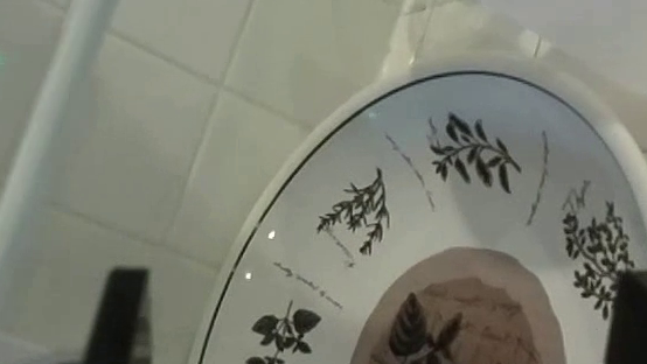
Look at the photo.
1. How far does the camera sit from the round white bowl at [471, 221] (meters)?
0.485 meters.
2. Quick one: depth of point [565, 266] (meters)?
0.423 meters.
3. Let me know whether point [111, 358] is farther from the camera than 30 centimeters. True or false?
False.
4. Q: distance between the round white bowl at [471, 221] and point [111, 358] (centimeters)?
37.9 centimeters.
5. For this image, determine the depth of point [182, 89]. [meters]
0.557 meters.
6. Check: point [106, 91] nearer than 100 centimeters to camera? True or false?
True.
